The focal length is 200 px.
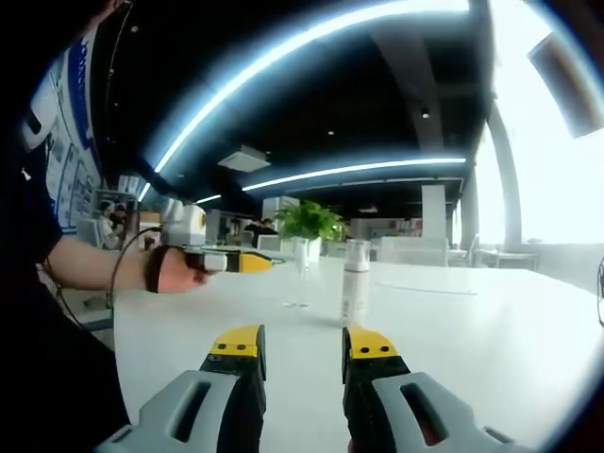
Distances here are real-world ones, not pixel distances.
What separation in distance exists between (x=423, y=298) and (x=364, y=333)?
37.1 cm

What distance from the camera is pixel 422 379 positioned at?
0.05 meters

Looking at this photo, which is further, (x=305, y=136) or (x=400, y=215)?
(x=400, y=215)

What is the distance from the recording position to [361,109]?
237.8 cm

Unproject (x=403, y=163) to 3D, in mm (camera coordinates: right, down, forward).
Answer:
(1845, -1402, 3540)

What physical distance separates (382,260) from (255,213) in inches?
184.17

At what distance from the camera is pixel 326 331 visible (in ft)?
0.79

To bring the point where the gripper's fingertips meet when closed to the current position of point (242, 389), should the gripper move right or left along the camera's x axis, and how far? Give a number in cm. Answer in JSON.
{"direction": "left", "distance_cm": 3.6}

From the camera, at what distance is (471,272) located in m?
0.66

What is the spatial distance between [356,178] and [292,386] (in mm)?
4885

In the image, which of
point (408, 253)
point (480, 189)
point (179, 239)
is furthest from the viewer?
point (480, 189)

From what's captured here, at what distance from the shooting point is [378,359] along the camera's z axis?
0.233 feet

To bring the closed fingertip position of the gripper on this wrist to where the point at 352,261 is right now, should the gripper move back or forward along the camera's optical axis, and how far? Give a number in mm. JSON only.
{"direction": "forward", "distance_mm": 130}

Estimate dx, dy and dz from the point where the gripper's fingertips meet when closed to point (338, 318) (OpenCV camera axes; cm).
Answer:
(3.1, 7.6, 16.1)

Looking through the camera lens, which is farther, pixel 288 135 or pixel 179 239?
pixel 288 135

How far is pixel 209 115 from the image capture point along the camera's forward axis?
7.989 ft

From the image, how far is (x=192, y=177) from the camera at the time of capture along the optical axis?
173.35 inches

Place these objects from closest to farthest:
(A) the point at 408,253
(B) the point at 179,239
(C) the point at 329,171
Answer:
(B) the point at 179,239 < (A) the point at 408,253 < (C) the point at 329,171

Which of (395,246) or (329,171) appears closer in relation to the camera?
(395,246)

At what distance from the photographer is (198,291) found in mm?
359

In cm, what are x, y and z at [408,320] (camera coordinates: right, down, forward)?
(15.1, 13.6, 26.6)

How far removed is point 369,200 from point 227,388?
223.11 inches

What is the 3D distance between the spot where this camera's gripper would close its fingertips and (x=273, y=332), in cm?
13.6

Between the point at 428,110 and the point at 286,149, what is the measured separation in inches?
102.91

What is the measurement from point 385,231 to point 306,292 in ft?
16.85

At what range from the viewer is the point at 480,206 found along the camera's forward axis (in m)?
2.81

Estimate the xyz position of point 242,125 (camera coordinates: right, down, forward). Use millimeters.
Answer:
(-1130, -1776, 2786)
